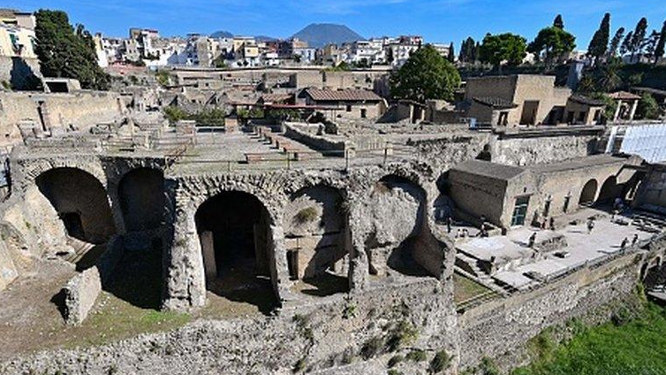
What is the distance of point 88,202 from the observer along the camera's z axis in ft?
59.0

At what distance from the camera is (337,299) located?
13.2 m

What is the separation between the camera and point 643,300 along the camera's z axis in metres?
21.9

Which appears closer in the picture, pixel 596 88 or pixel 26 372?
pixel 26 372

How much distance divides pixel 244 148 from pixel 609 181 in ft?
96.0

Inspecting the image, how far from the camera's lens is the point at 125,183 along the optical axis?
17.4m

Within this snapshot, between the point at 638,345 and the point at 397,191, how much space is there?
601 inches

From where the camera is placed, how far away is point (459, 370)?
51.2 feet

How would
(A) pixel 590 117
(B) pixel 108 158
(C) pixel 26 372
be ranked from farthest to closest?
(A) pixel 590 117, (B) pixel 108 158, (C) pixel 26 372

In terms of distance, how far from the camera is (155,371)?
37.3 feet

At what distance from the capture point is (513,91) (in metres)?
36.0

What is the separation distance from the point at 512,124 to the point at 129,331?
119 feet

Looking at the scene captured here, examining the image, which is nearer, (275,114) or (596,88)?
(275,114)

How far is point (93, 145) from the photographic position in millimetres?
18137

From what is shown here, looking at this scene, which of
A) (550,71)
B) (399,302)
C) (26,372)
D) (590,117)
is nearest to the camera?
(26,372)

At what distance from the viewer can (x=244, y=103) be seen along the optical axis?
48.1 metres

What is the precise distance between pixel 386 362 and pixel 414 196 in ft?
21.6

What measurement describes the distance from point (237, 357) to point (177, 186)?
6095 millimetres

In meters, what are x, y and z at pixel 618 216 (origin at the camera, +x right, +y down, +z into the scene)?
(21.31, 2.18, 27.99)

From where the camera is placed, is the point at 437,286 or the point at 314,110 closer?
the point at 437,286

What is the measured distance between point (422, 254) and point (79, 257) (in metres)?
15.4

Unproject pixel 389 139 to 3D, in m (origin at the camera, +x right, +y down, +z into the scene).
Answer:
(4.18, -3.52, 27.76)

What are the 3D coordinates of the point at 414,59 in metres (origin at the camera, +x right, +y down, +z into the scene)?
(9.45, -14.77, 44.19)
